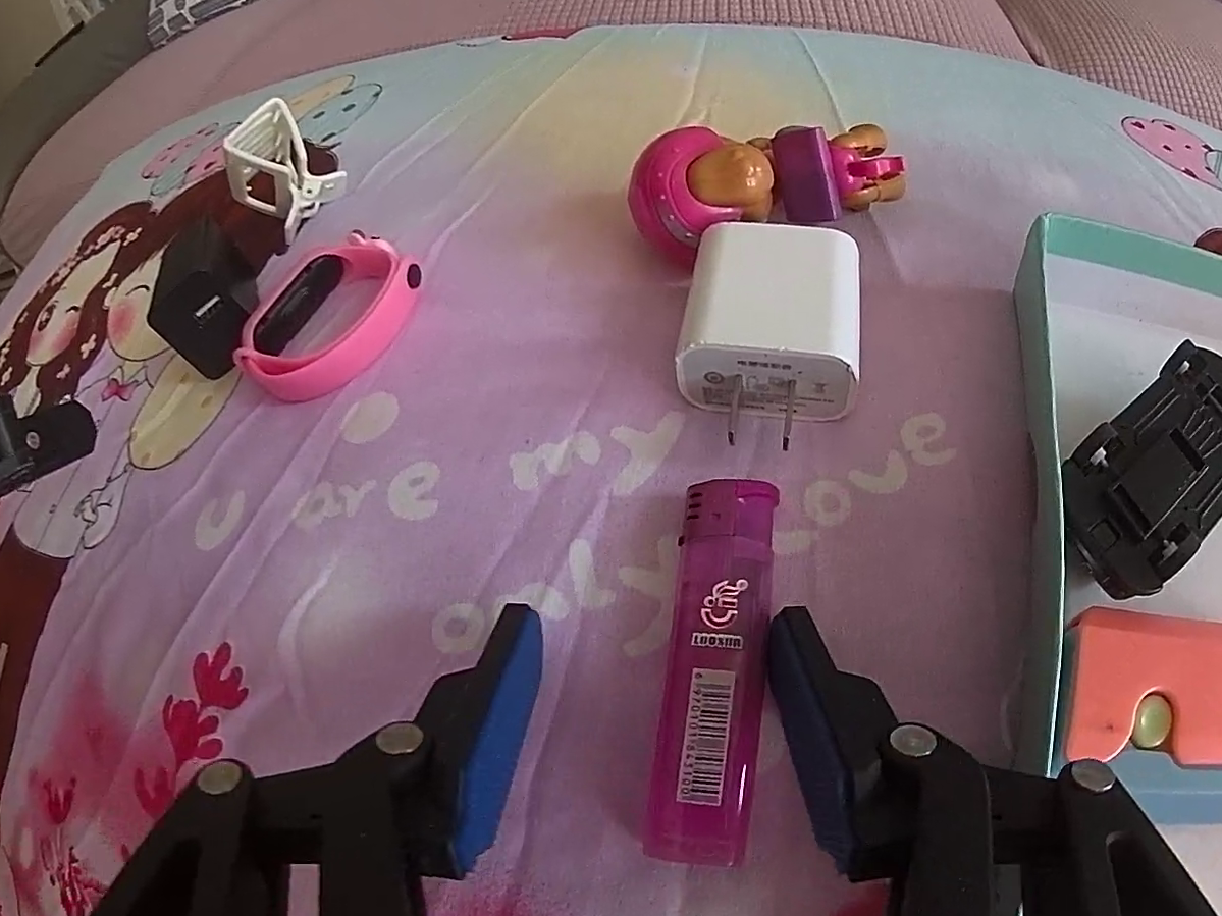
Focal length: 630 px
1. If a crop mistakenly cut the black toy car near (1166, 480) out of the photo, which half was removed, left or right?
right
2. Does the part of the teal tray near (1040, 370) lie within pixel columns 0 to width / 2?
no
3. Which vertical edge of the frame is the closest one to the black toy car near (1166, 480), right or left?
right
